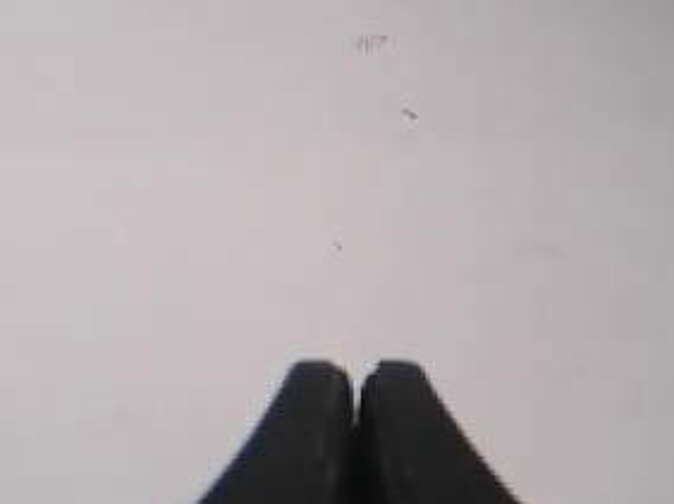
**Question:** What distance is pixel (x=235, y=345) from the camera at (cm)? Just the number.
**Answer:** 39.6

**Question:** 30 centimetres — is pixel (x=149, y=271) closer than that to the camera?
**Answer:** no

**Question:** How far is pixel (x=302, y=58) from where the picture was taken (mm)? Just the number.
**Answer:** 551

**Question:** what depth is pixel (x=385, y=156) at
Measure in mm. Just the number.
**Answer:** 486

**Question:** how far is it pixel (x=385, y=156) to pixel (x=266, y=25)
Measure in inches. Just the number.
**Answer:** 5.1

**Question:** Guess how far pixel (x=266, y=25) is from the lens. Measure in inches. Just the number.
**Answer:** 22.7

